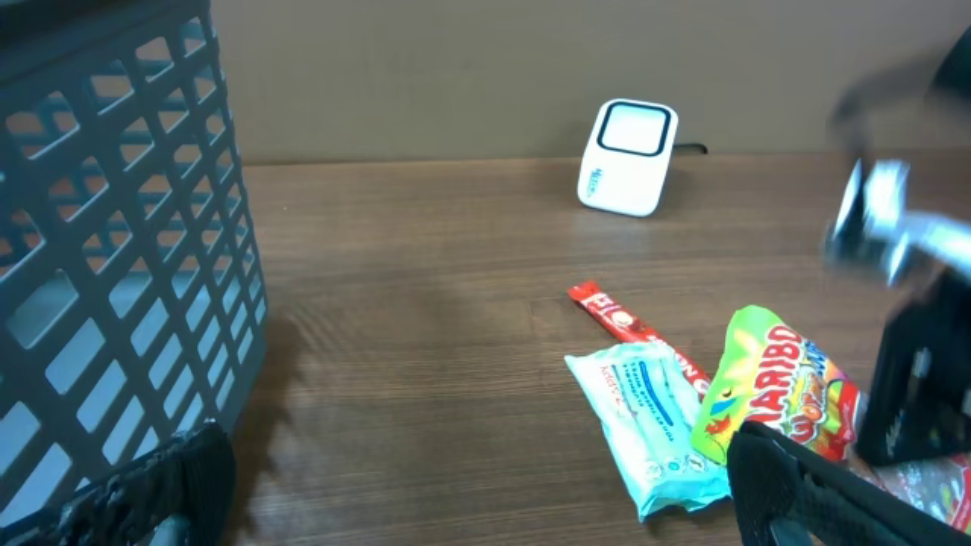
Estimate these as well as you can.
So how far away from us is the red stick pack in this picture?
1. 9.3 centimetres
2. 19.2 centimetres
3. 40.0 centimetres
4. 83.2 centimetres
3
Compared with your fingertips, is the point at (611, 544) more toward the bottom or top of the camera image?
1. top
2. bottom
2
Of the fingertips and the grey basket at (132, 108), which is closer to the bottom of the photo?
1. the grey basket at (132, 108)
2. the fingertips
2
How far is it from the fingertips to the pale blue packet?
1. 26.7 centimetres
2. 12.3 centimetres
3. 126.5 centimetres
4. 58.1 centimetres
1
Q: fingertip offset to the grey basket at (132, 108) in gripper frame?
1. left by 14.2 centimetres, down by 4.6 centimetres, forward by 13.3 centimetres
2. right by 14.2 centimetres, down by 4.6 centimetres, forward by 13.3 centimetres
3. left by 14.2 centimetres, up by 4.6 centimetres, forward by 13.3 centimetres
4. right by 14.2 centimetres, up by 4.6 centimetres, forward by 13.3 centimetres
3
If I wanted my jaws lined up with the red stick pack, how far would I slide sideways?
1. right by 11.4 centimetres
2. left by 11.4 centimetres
1
